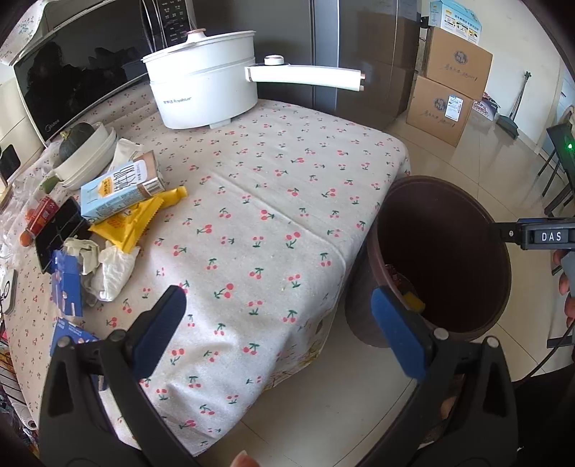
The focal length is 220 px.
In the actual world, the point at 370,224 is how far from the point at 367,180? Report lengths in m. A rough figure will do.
Approximately 0.06 m
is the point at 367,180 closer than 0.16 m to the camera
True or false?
False
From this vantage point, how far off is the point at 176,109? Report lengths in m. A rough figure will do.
Approximately 0.33 m
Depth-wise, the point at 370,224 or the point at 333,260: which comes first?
The point at 333,260
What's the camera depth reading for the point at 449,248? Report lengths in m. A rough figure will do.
Approximately 0.34 m
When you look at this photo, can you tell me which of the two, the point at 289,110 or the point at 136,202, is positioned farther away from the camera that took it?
The point at 289,110
